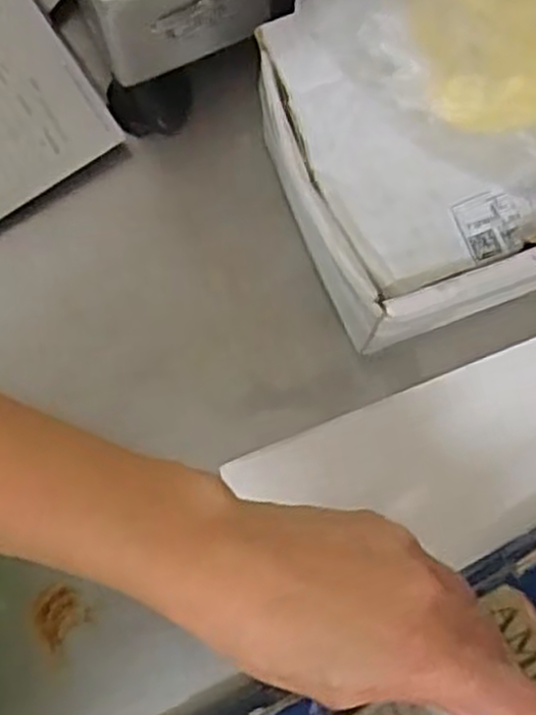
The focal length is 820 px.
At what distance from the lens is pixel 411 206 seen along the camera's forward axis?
337mm

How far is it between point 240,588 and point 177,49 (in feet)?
0.81

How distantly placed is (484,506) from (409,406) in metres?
0.06

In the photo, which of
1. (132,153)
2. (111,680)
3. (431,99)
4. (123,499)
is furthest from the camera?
(132,153)

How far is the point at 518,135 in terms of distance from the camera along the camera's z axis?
0.32 m

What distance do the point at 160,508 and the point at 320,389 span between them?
13.8cm

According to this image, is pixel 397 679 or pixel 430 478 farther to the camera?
pixel 430 478

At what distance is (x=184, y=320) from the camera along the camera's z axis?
41.4 centimetres

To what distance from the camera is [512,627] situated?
350mm

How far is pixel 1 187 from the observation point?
0.41 metres

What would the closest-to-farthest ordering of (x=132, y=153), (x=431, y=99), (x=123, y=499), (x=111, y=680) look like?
1. (x=123, y=499)
2. (x=431, y=99)
3. (x=111, y=680)
4. (x=132, y=153)

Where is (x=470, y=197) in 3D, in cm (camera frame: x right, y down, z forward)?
(8.4, -6.7, 33.2)

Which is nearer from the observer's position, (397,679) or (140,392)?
(397,679)

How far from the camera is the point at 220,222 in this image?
16.47 inches

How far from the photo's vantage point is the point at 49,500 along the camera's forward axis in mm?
273

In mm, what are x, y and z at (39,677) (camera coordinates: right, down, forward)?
(-103, 143, 391)

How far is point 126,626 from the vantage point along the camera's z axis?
1.270ft

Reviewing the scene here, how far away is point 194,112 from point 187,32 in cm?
6.5

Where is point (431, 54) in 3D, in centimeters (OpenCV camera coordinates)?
(6.4, -11.8, 30.5)

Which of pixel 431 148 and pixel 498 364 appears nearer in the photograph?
pixel 431 148

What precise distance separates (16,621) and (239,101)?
278 mm

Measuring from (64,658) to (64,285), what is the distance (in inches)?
6.91

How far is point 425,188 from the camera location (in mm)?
335
